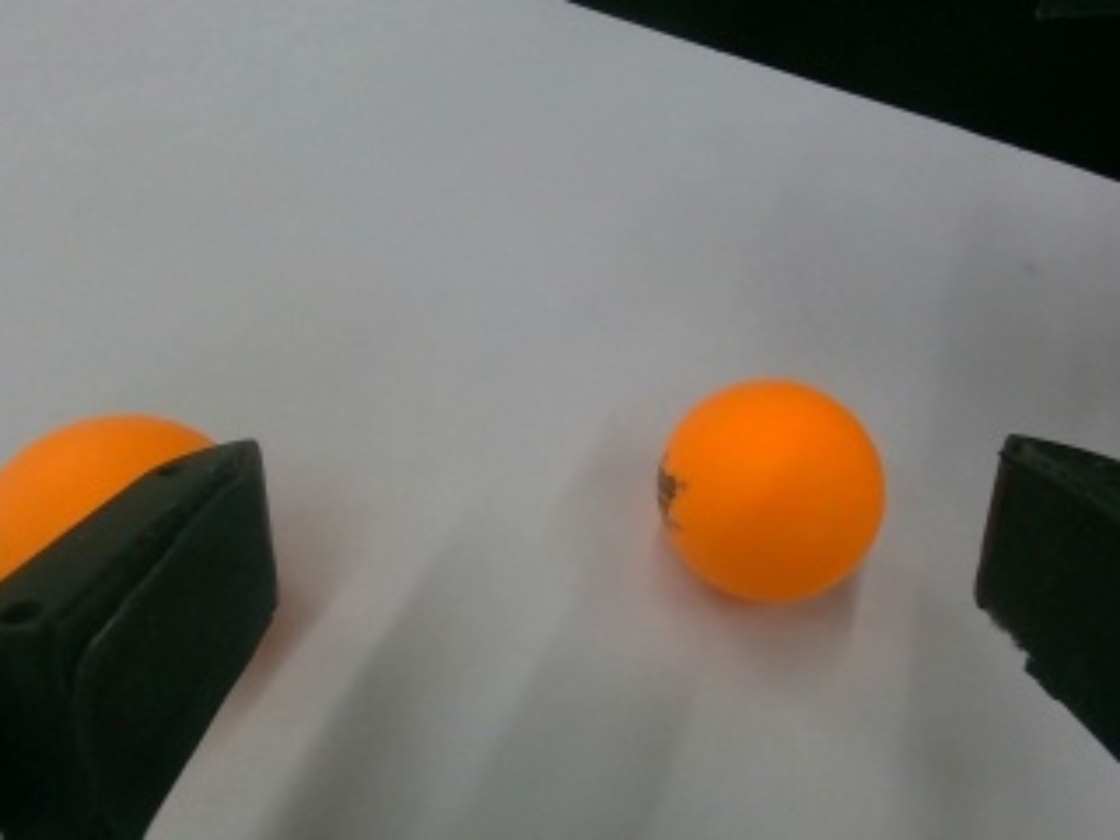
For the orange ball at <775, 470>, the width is 3.7 cm.
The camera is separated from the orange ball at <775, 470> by 12.3 cm.
